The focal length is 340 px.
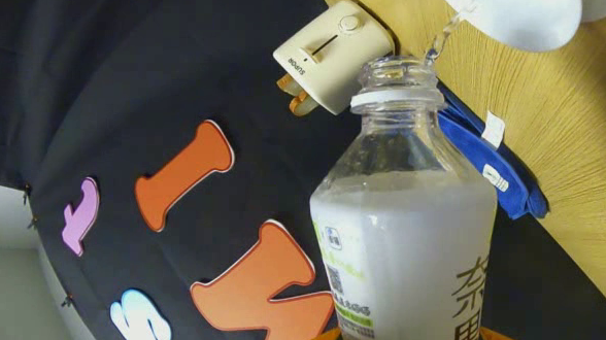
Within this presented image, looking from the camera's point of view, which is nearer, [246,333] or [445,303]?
[445,303]

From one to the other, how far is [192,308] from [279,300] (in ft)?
0.835

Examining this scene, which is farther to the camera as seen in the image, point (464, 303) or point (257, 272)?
point (257, 272)

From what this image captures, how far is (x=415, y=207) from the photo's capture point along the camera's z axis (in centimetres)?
7.6

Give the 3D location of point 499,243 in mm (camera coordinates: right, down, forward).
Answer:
(341, 149, 492)

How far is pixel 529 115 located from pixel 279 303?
22.96 inches

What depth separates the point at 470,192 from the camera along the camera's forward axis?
0.078 metres

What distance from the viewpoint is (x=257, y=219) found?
0.675 metres

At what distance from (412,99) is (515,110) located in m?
0.284

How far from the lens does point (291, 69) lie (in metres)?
0.497

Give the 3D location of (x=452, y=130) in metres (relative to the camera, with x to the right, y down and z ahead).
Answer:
(0.224, -0.072, 0.459)

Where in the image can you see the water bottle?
[405,269]

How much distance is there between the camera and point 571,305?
415 millimetres

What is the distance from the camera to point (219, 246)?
683 mm

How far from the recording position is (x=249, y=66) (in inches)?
25.50

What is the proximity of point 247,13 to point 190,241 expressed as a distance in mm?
555

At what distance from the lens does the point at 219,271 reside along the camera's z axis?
68.2cm

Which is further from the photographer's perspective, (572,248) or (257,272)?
(257,272)
